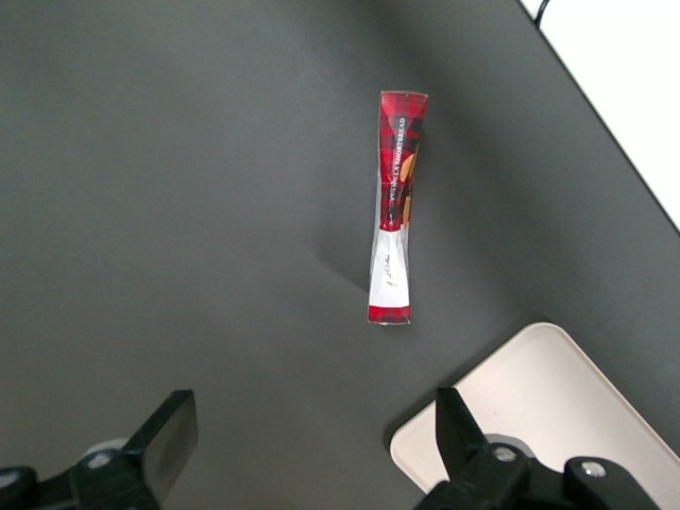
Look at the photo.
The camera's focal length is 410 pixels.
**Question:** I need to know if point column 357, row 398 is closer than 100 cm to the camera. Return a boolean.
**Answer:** true

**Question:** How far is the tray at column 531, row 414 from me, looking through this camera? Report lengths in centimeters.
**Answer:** About 51.6 cm from the camera.

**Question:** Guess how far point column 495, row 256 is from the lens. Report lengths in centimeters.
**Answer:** Close to 48.2 cm.

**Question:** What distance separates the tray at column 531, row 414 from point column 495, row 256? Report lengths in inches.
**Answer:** Just about 8.3 in.

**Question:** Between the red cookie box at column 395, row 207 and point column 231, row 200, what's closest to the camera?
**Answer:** It looks like the red cookie box at column 395, row 207 is nearer.

